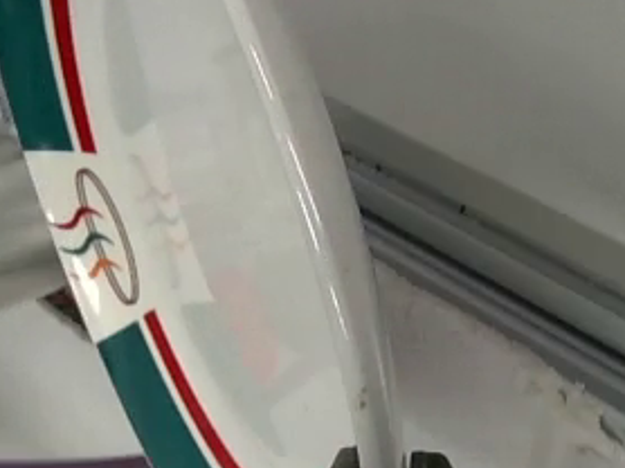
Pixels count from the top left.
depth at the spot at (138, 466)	42.6 centimeters.
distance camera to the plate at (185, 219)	21.2 centimeters.
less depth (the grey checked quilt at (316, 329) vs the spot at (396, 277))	Not visible.
